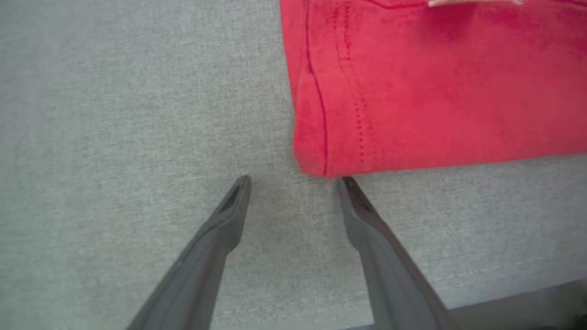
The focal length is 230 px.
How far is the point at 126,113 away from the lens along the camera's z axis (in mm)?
106

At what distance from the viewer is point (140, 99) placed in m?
0.106

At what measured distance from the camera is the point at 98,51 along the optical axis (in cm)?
11.5

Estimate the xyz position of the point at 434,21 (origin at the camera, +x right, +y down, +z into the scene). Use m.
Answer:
(0.068, -0.065, 0.101)

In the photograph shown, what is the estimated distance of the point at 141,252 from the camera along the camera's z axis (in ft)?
0.317

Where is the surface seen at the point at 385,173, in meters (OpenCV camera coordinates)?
(0.043, 0.006, 0.101)

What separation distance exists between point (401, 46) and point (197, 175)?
11.0cm

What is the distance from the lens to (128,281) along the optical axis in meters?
0.095

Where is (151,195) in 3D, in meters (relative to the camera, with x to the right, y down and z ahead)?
(-0.063, 0.016, 0.100)

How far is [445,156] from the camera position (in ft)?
0.305

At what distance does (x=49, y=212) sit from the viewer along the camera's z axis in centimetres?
10.1

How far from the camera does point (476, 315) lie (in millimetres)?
93

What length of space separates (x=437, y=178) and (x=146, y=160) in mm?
133

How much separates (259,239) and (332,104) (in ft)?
0.216

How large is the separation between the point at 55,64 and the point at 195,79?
3.36 inches

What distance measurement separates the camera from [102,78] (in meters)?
0.110

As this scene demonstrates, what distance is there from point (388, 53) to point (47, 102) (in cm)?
17.3

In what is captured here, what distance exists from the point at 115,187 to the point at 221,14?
0.326 feet
